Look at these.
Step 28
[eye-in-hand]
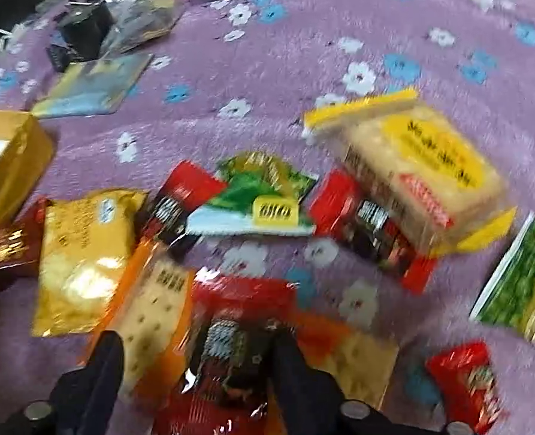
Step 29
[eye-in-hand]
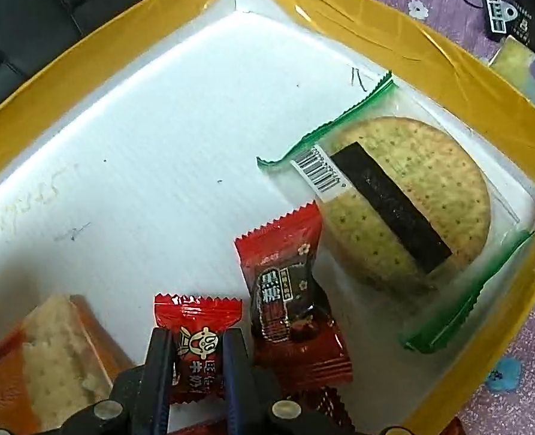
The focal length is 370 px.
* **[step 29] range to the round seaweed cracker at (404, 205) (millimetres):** 133
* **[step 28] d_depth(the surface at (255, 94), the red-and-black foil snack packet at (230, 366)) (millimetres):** 127
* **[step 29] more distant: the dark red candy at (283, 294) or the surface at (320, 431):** dark red candy at (283, 294)
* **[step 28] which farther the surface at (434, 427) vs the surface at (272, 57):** surface at (272, 57)
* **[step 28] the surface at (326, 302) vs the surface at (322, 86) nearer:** surface at (326, 302)
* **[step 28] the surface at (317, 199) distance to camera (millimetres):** 172
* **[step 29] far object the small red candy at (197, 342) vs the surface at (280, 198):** surface at (280, 198)
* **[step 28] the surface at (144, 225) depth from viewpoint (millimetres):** 175
